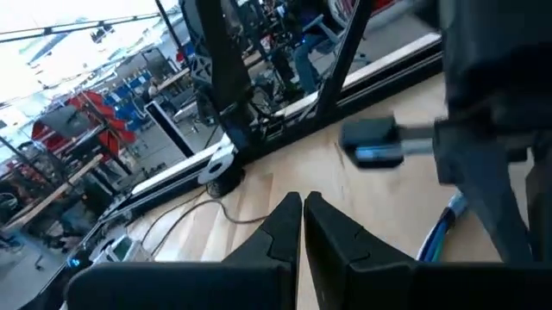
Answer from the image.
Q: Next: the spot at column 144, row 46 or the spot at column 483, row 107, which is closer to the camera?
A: spot at column 483, row 107
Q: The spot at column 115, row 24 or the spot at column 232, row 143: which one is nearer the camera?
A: spot at column 232, row 143
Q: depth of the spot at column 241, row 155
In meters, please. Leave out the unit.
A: 0.46
